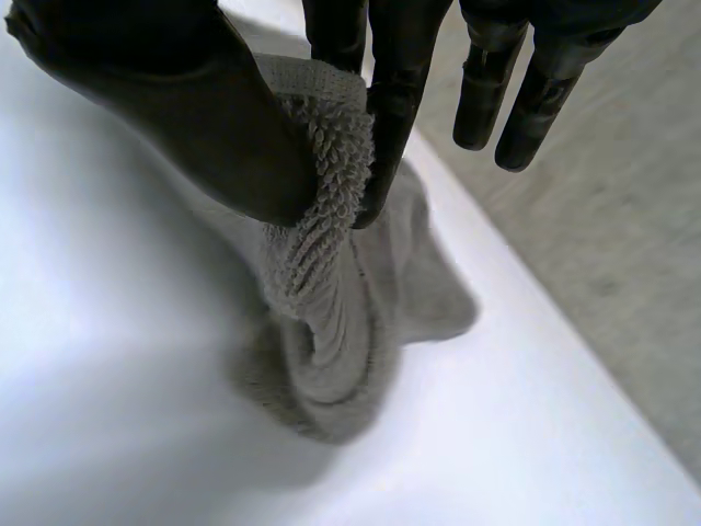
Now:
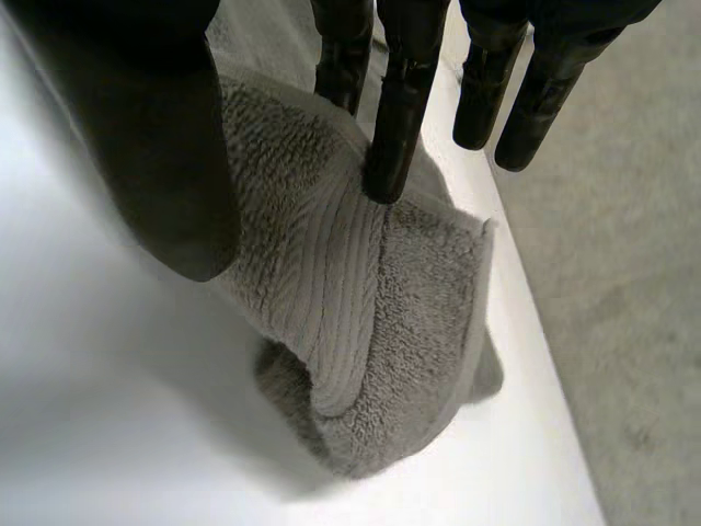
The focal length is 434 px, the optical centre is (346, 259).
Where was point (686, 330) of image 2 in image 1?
[609, 177]
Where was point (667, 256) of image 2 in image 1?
[572, 118]
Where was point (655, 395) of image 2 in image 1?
[604, 243]
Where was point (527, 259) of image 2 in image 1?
[455, 169]
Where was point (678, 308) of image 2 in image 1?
[596, 160]
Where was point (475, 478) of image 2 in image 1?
[478, 383]
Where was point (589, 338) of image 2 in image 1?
[534, 217]
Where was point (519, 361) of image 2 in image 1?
[481, 265]
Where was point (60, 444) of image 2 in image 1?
out of view
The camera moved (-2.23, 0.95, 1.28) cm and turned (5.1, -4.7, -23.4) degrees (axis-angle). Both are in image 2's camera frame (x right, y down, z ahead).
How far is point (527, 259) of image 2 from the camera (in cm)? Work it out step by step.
Match in image 1: (455, 169)
Lens distortion: small
Corrected for the turn = (455, 169) rotated by (-5.1, 4.7, 23.4) degrees = (511, 264)
Shift in x = 511 - 527 = -16 px
Pixels from centre = 511 - 346 = 165 px
Depth = (focal length * move right - pixels from centre * move ahead) / shift = (434 * (-2.23) - 165 * 1.28) / (-16) = (-967.82 - 211.2) / (-16) = -1179.02 / (-16) = 73.7 cm
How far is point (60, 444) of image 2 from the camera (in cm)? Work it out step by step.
Match in image 1: out of view, so can't triangulate
Estimated depth: about 21.1 cm
